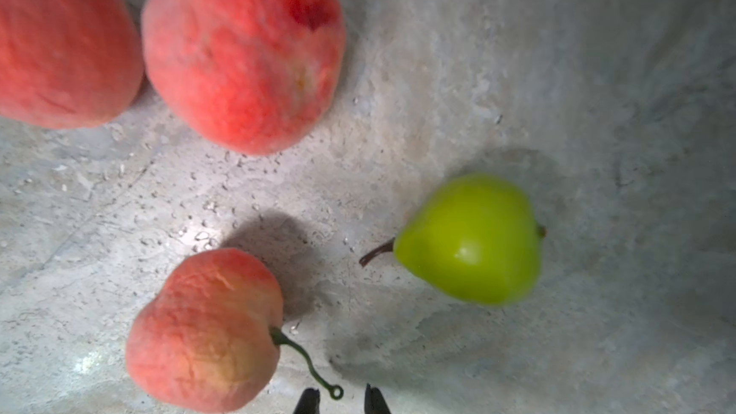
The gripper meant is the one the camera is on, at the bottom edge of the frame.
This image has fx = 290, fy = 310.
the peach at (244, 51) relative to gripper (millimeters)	left by 16, up by 93 and back by 2
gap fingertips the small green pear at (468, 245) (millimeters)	65
